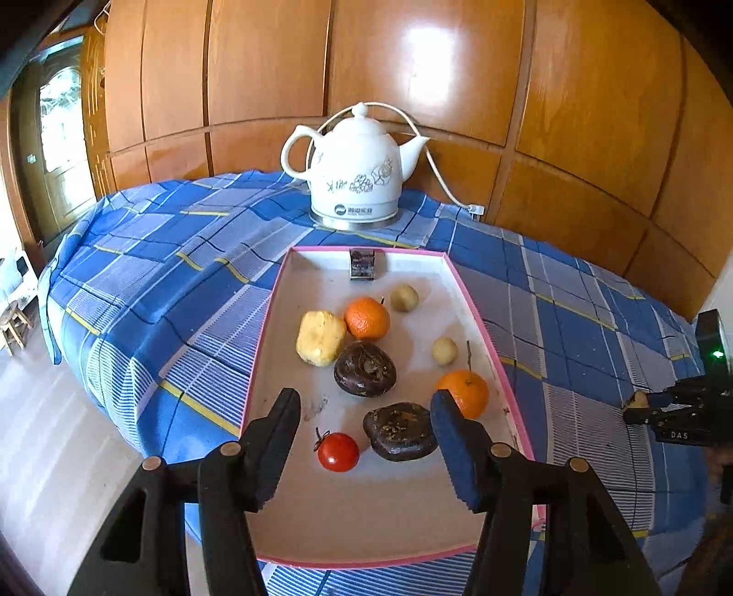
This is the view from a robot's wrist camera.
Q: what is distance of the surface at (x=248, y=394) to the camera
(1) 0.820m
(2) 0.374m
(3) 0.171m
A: 3
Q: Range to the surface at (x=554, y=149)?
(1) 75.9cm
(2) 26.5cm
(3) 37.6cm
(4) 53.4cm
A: 3
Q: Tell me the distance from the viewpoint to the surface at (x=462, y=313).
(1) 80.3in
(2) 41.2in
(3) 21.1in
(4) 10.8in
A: 4
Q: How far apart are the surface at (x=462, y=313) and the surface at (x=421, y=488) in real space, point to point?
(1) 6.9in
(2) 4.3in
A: 1
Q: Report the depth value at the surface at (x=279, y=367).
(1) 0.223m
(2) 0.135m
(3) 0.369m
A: 1
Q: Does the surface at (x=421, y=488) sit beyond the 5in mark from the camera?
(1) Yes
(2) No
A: 1
